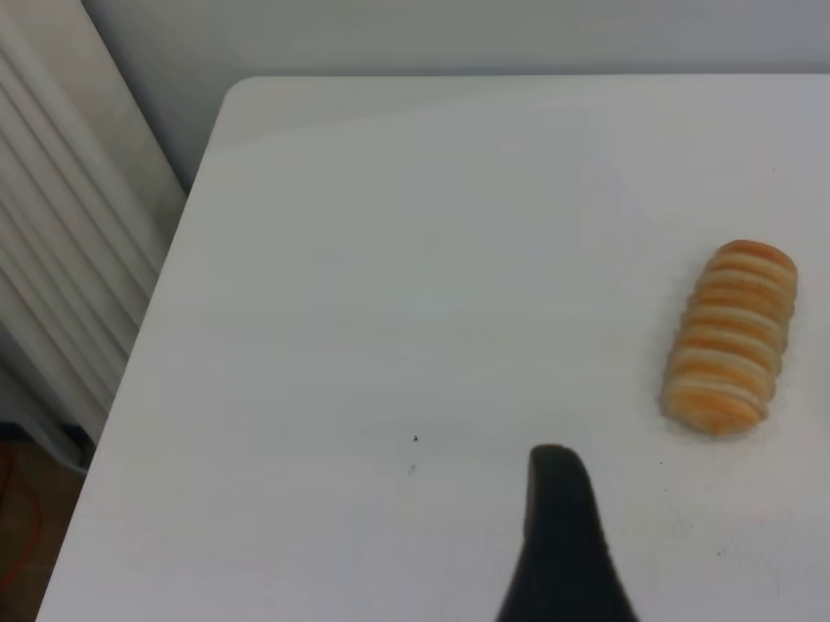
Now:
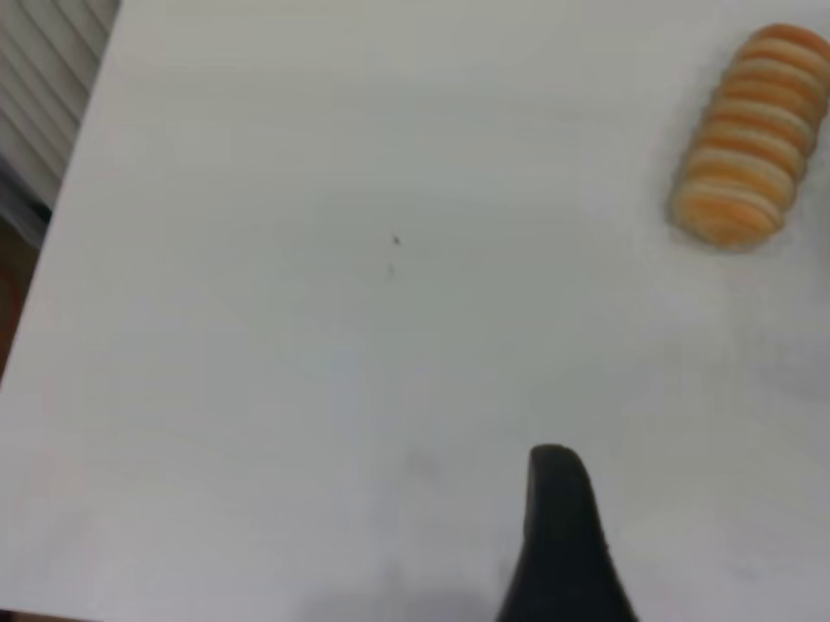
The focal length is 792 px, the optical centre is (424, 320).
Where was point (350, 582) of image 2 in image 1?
out of view
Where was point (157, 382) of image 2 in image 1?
[190, 587]
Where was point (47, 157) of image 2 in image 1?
[93, 387]
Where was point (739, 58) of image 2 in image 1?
[709, 270]
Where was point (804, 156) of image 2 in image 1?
[778, 352]
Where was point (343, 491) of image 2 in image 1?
out of view
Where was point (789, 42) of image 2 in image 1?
[750, 255]
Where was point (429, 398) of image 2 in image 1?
[451, 592]
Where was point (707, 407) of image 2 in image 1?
[720, 592]
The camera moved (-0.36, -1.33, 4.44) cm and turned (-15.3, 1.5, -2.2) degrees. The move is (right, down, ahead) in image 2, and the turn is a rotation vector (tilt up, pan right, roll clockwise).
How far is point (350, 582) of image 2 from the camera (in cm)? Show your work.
Match in image 1: out of view, so can't triangulate
Depth ≈ 41.7 cm
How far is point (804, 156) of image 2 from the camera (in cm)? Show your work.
Match in image 1: (778, 352)
Lens distortion: small
Corrected for the turn = (778, 352) rotated by (15.3, -1.5, 2.2) degrees = (764, 152)
Parallax in x = 764 − 804 = -40 px
Pixels from centre = 764 − 424 = 340 px
Depth = (focal length × move right − pixels from centre × move ahead) / parallax = (792 × (-0.36) − 340 × 4.44) / (-40) = (-285.12 − 1509.6) / (-40) = -1794.72 / (-40) = 44.9 cm
